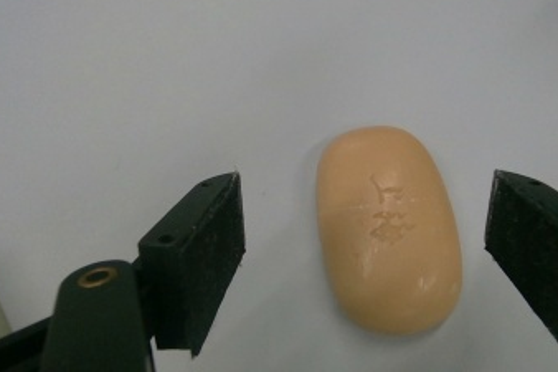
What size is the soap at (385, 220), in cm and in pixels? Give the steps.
Physical span ≈ 8.9 cm
Edges: (369, 128), (406, 334)
Span in pixels = √((406 − 369)² + (334 − 128)²) = 209 px
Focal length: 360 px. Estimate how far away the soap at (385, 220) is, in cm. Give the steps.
Distance from the camera = focal length × physical span ÷ span in pixels = 360 × 8.9 ÷ 209 = 15.3 cm
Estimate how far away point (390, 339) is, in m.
0.148
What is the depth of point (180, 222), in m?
0.073
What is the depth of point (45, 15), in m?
0.235
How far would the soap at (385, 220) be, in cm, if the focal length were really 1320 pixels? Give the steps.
Distance from the camera = focal length × physical span ÷ span in pixels = 1320 × 8.9 ÷ 209 = 56.2 cm
